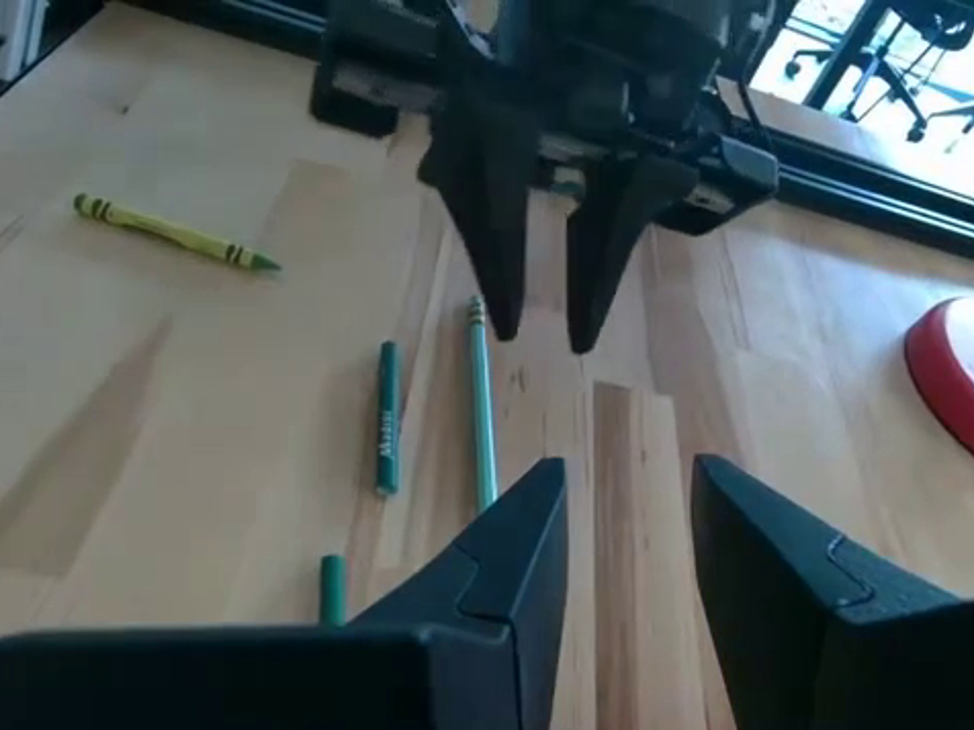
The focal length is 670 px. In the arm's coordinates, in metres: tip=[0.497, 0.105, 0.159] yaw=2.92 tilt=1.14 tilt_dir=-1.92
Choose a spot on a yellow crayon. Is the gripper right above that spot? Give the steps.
Yellow crayon: pixel (93, 207)
Going straight down, the gripper lands: below the image
Gap right in the image ≈ -0.198 m
Gap up in the image ≈ 0.195 m
Image right, in the arm's axes = (cos(yaw), sin(yaw)) = (cos(2.92), sin(2.92)) = (-0.976, 0.220)
Image up, in the arm's axes = (-sin(yaw), cos(yaw)) = (-0.220, -0.976)
Move = gap right × image right + gap up × image up = -0.198 × (-0.976, 0.220) + 0.195 × (-0.220, -0.976) = (0.150, -0.234) m
New position = tip + move = (0.497, 0.105) + (0.150, -0.234) = (0.647, -0.129) m
Distance to move = √(0.150² + (-0.234)²) = 0.278 m
Lined up (within 0.02 m)? 0.278 ≥ 0.02, so no
